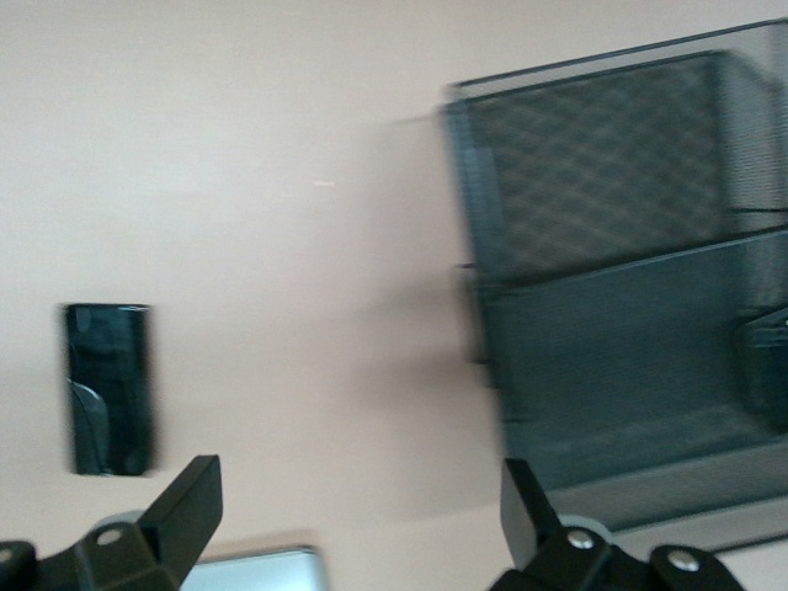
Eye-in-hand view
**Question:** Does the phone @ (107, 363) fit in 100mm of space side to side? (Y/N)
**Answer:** Y

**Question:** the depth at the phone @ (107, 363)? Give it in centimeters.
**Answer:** 41.6cm

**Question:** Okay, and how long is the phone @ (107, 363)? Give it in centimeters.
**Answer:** 15.6cm

